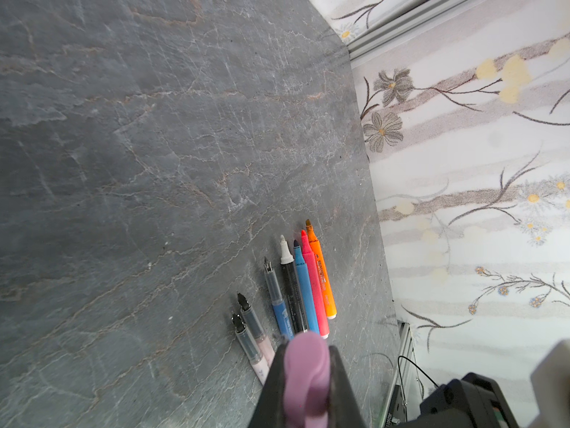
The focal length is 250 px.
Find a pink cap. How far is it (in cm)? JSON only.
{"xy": [306, 358], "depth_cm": 7.7}
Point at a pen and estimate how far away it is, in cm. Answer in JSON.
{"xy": [272, 282], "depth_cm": 22.2}
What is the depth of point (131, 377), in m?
0.128
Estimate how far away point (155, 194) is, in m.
0.153
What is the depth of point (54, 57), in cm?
12.0
